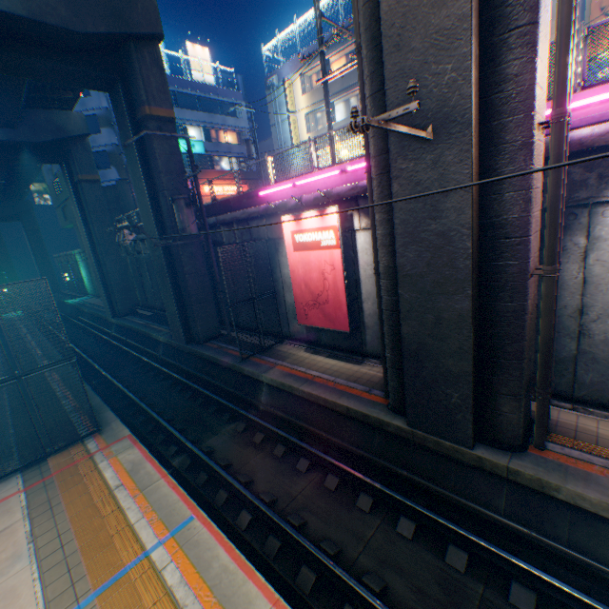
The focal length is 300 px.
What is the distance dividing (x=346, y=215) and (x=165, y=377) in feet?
39.1

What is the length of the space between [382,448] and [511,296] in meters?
5.10

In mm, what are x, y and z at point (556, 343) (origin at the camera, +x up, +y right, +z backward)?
(-958, 6106, -7387)

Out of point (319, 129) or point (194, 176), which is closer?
point (194, 176)

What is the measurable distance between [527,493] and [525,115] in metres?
7.00

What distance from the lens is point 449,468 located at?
7.10 metres

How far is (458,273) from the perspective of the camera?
19.3 ft

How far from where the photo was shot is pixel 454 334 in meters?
6.27

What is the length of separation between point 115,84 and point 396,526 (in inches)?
754

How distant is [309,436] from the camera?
32.8 feet

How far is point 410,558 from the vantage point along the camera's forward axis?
19.4ft

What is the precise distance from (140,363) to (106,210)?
13.9 metres

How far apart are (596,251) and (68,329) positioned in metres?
37.3

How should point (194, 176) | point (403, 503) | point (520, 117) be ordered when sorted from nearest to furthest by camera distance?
1. point (520, 117)
2. point (403, 503)
3. point (194, 176)

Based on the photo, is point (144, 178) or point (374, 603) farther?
point (144, 178)

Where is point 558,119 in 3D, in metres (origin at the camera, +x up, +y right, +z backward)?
(2.99, 4.10, -4.92)

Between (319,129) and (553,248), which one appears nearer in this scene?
(553,248)

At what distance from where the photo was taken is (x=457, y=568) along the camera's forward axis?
5617 millimetres

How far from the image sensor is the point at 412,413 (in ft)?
24.7

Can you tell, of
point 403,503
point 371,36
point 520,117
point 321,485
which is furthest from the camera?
point 321,485

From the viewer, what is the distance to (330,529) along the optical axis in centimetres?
669

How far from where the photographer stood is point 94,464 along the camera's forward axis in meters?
7.94

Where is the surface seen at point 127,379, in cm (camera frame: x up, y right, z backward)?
(-395, -938, -1609)
